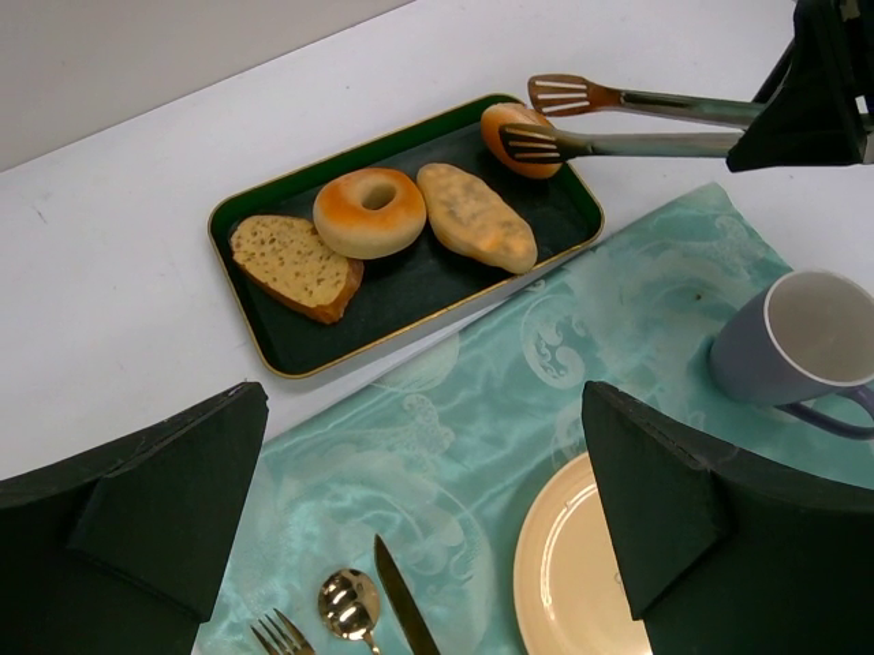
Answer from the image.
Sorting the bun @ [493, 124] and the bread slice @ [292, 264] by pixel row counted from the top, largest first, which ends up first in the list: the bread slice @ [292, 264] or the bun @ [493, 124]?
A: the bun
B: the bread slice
B
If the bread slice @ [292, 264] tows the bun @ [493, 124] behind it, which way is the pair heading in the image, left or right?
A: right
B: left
B
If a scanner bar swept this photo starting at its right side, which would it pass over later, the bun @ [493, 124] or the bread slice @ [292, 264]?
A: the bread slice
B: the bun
A
